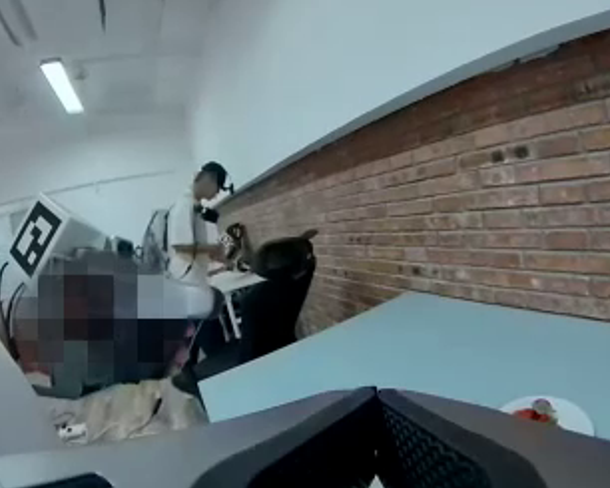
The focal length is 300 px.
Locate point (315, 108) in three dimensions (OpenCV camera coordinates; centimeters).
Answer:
(3.1, -57.7, 122.2)

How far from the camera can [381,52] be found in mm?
814

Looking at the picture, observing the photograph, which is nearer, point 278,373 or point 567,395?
point 567,395

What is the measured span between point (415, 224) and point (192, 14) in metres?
2.954

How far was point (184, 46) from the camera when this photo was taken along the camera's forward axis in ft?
9.710

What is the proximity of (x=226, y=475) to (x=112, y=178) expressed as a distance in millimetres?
4952

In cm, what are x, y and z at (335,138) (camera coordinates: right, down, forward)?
(12.6, -46.8, 128.4)

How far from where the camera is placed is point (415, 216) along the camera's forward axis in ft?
3.375

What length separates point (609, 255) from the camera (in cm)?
46.8

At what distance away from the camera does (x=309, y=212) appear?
177.6cm

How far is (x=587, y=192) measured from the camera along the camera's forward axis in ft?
1.616

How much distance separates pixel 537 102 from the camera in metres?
0.552

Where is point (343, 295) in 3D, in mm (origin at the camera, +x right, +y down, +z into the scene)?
(207, 285, 1624)

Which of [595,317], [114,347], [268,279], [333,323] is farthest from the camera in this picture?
[333,323]

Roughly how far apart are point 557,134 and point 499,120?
16.8cm

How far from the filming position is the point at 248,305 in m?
1.129

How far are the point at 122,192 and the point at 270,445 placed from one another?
4894mm

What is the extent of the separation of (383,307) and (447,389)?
0.519m

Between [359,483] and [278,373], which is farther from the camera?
[278,373]

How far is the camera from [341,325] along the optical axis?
0.969m

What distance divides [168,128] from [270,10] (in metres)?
3.412

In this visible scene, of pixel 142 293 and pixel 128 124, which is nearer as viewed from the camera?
pixel 142 293

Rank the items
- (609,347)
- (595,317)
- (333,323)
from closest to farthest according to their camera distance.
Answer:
(609,347)
(595,317)
(333,323)
